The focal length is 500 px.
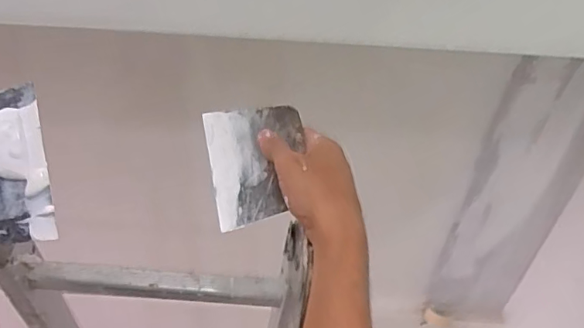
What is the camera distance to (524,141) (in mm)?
1525

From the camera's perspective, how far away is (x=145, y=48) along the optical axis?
3.642ft

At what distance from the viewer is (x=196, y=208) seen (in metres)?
1.543

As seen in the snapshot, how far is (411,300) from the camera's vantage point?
1.851 metres

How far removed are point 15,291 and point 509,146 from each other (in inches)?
54.54

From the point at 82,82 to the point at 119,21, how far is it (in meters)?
0.408

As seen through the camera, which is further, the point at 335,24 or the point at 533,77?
the point at 533,77

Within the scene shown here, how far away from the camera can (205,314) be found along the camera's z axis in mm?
1701

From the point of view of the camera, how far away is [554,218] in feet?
5.617

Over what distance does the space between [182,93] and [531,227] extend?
46.90 inches

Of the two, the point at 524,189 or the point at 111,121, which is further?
the point at 524,189

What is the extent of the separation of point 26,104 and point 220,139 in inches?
7.10

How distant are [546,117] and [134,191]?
1.186m

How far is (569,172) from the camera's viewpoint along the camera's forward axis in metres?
1.594

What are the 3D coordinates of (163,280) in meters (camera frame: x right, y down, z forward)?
(-0.152, 0.137, 0.576)

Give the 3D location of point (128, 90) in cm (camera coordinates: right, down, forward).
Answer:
(-41.4, -18.6, 121.5)

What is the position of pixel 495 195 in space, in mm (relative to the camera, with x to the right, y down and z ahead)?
(625, 96, 1643)

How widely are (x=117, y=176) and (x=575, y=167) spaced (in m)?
1.348

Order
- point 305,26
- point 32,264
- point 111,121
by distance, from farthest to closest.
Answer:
point 111,121, point 305,26, point 32,264

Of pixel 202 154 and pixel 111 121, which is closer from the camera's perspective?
pixel 111 121

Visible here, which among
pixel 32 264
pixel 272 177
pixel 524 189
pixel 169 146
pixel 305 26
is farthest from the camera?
pixel 524 189

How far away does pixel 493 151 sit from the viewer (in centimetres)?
155.5

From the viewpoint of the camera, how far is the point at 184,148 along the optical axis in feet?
4.674
